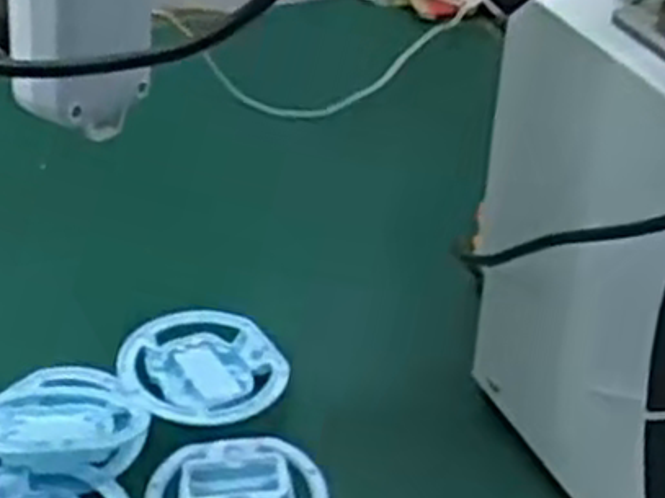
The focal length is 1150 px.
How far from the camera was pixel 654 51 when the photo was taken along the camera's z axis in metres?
0.521

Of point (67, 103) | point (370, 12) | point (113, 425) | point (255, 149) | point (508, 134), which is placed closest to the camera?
point (67, 103)

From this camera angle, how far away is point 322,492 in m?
0.676

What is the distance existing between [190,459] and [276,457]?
0.051 metres

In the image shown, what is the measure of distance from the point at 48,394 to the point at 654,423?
1.264ft

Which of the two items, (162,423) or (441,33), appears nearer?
(162,423)

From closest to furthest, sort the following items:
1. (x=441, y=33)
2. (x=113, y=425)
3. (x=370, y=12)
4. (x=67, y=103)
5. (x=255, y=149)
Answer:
1. (x=67, y=103)
2. (x=113, y=425)
3. (x=255, y=149)
4. (x=441, y=33)
5. (x=370, y=12)

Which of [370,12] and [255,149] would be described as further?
[370,12]

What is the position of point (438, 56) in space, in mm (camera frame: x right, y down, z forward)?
(95, -173, 1040)

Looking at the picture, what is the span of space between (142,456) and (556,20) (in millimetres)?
344

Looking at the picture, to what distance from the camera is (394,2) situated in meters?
1.205

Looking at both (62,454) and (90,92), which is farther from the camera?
(62,454)

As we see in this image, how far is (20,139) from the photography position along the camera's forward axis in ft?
3.184

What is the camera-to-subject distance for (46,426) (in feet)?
2.208

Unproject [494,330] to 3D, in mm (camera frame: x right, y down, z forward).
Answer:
(99, 50, 703)

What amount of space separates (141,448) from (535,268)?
9.96 inches

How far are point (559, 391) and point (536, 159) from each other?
5.47 inches

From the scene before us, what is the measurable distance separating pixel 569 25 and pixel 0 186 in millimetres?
571

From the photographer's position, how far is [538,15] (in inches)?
22.51

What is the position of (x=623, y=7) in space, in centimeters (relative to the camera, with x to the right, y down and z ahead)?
(13.9, -11.6, 55.5)

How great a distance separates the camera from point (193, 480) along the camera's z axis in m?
0.665

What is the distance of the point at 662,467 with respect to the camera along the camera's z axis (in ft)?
1.577

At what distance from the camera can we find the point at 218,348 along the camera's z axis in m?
0.762
